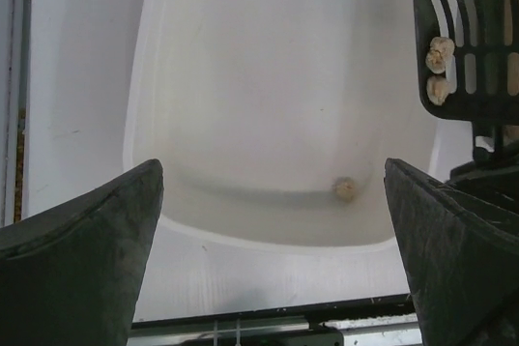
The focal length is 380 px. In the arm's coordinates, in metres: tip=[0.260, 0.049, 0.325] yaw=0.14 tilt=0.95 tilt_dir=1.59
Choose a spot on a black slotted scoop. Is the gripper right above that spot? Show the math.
Black slotted scoop: pixel (488, 48)
Going straight down, the gripper lands at: (230, 154)
Offset right in the picture ≈ 0.181 m
Offset up in the picture ≈ 0.082 m
Picture right, in the arm's axes = (cos(yaw), sin(yaw)) = (cos(0.14), sin(0.14)) = (0.990, 0.140)
Picture up, in the arm's axes = (-sin(yaw), cos(yaw)) = (-0.140, 0.990)
Move = offset right * picture right + offset up * picture up = 0.181 * (0.990, 0.140) + 0.082 * (-0.140, 0.990) = (0.168, 0.107) m
Goal = tip + move = (0.260, 0.049) + (0.168, 0.107) = (0.428, 0.156) m
Distance to move = sqrt(0.168^2 + 0.107^2) = 0.199 m
Lined up (within 0.02 m)? 0.199 >= 0.02, so no
